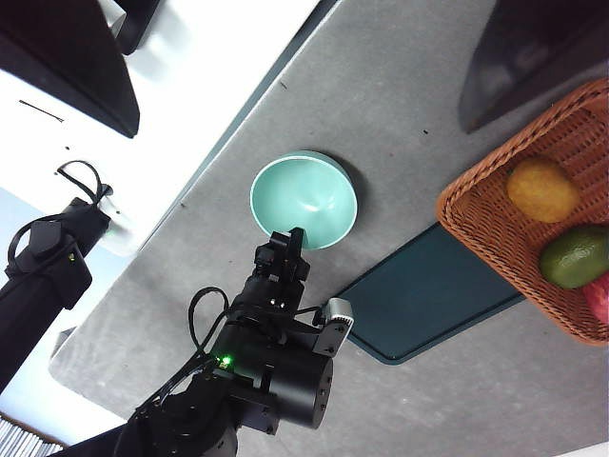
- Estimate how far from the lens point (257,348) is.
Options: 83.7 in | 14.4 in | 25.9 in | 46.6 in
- 14.4 in
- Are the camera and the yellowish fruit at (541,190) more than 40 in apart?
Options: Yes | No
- No
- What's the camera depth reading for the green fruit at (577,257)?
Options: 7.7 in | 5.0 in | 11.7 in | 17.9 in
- 17.9 in
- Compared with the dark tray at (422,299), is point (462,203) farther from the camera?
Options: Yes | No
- No
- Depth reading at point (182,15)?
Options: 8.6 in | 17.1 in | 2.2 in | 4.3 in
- 17.1 in
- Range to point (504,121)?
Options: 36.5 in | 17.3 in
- 17.3 in
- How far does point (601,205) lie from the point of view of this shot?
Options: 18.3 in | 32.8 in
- 18.3 in
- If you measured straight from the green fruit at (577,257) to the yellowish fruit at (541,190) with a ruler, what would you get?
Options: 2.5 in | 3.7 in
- 3.7 in
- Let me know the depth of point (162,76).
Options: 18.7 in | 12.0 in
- 18.7 in
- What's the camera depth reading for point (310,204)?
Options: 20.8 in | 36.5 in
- 20.8 in
